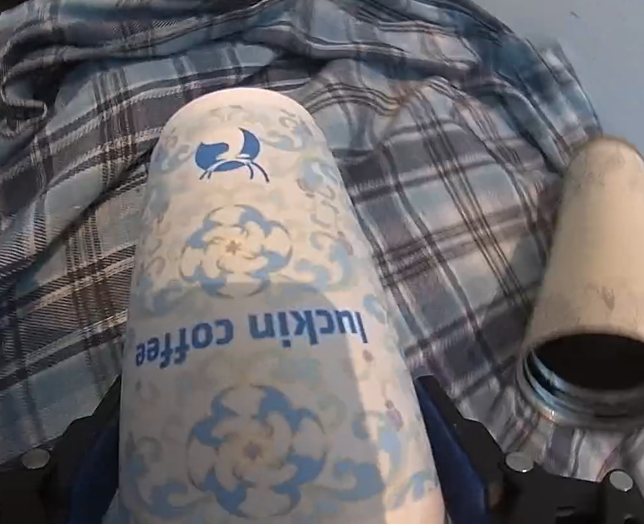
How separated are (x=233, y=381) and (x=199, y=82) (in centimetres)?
15.5

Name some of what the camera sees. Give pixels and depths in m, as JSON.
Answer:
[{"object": "paper cup", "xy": [269, 359], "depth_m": 0.070}, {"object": "tumbler", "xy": [606, 295], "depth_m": 0.121}]

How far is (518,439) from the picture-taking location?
0.15 meters

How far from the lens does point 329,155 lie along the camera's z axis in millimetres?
119

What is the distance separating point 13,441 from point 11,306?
0.180ft

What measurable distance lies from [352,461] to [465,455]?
0.03 metres

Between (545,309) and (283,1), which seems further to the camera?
(283,1)

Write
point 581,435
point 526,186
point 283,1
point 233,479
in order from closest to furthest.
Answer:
1. point 233,479
2. point 581,435
3. point 283,1
4. point 526,186

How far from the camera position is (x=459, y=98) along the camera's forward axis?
242 mm

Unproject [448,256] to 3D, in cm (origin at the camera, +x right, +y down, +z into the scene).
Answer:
(6.2, -0.3, 18.8)

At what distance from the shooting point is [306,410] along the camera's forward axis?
0.07m

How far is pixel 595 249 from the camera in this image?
0.14 m

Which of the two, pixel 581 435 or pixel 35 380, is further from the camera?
pixel 581 435

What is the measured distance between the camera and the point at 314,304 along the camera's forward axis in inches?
3.07

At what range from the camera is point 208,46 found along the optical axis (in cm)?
18.1

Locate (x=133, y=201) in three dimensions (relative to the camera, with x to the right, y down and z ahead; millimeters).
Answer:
(-80, -26, 156)

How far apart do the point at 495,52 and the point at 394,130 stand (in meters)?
0.13

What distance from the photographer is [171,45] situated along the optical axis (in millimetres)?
164
